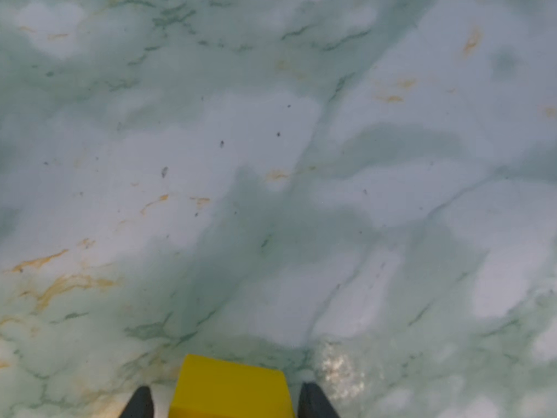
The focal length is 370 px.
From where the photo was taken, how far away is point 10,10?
10.2cm

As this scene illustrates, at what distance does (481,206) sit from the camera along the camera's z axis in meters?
0.12

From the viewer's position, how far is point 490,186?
0.411 feet

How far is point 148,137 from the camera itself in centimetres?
10.9

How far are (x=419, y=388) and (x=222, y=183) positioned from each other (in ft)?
0.28

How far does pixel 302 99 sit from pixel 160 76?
0.04 metres

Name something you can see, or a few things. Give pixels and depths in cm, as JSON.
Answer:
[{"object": "yellow brick", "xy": [230, 405], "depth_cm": 9.1}]

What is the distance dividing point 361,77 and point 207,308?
82mm

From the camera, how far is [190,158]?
111 mm

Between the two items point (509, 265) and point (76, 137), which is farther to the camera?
point (509, 265)

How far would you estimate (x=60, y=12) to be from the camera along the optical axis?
0.343 ft

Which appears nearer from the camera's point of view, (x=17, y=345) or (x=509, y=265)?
(x=17, y=345)

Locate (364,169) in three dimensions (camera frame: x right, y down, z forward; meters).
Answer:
(0.025, -0.012, 0.119)

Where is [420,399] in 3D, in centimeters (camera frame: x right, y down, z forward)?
(4.2, 5.4, 12.4)

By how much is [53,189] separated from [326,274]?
0.09 meters

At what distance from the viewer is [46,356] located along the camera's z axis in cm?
10.6

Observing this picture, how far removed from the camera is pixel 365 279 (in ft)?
0.39
